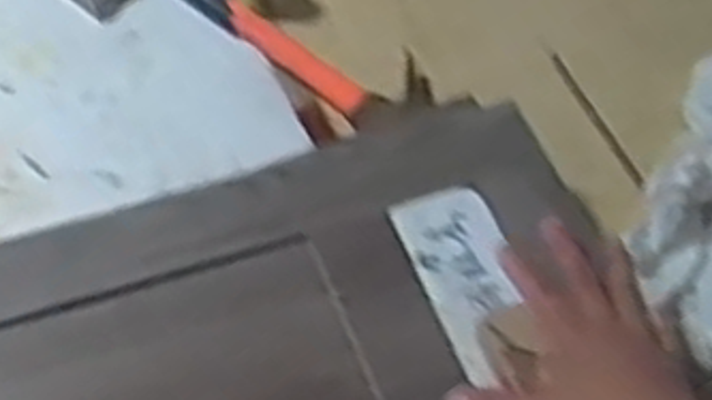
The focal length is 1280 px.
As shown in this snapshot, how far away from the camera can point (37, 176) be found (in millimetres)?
825

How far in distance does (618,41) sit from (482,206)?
22.9 cm

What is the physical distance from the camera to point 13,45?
891mm

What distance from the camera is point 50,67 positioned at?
35.00 inches

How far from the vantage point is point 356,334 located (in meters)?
0.706

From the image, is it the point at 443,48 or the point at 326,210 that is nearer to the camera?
the point at 326,210

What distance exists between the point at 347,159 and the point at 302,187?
3.7cm

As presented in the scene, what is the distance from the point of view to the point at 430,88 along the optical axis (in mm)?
906

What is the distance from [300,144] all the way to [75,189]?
5.96 inches

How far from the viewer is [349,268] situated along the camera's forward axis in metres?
0.727

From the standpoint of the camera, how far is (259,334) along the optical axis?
695 millimetres

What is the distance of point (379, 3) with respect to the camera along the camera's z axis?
928 mm

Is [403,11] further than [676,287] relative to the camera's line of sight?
Yes

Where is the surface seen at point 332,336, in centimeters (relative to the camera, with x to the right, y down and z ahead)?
(-1.3, 7.5, 70.1)

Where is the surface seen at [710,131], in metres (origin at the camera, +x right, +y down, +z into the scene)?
(0.231, -0.045, 0.852)

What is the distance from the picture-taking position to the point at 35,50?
895 millimetres

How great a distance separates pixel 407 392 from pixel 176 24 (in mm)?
354

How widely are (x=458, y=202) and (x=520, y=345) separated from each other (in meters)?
0.105

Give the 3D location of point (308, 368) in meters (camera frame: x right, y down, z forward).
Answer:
(-0.025, 0.091, 0.688)

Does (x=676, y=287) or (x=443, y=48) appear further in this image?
(x=443, y=48)

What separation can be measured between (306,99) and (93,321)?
0.258m
